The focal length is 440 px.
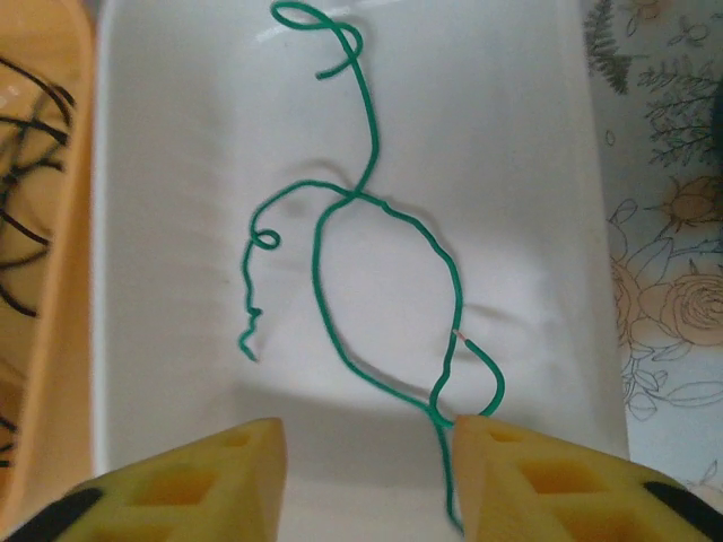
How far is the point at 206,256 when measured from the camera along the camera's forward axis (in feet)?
0.658

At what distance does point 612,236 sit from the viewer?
0.168m

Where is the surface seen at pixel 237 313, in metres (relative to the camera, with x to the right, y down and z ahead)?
(-0.059, 0.020, 0.206)

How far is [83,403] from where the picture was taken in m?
0.177

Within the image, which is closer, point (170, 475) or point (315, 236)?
point (170, 475)

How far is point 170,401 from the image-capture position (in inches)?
6.87

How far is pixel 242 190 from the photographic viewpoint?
21.2 cm

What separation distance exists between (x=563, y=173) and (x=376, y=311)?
9.4 cm

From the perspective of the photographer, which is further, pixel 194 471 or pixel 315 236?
pixel 315 236

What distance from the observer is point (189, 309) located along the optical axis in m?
0.189

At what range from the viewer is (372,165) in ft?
0.638

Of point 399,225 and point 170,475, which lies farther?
point 399,225

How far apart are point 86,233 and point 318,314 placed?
0.097 meters

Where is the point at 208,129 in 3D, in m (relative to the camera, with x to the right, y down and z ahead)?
(-0.074, -0.067, 0.206)

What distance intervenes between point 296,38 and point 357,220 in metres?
0.094

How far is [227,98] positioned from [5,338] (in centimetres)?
18.8

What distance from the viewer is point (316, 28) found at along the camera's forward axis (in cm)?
20.6

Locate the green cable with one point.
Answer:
[318, 282]
